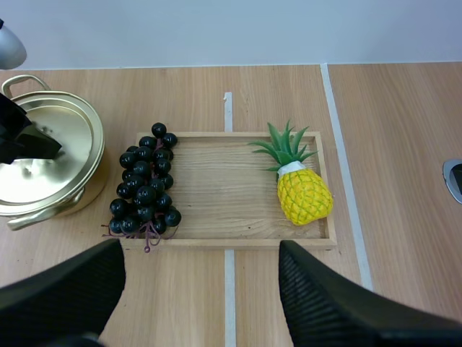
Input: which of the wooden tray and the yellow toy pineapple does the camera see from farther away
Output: The wooden tray
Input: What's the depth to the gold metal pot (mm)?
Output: 314 mm
